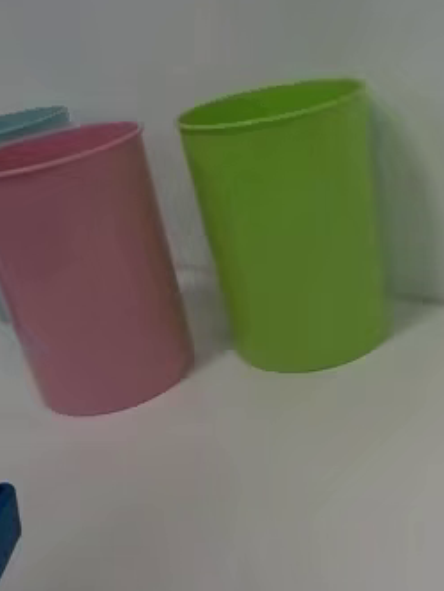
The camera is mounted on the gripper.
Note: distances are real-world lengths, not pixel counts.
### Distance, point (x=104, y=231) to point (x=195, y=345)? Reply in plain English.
19.4 cm

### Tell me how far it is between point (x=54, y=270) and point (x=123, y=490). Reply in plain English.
Around 17.7 cm, point to point.

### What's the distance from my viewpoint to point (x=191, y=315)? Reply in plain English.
77.4 cm, roughly.

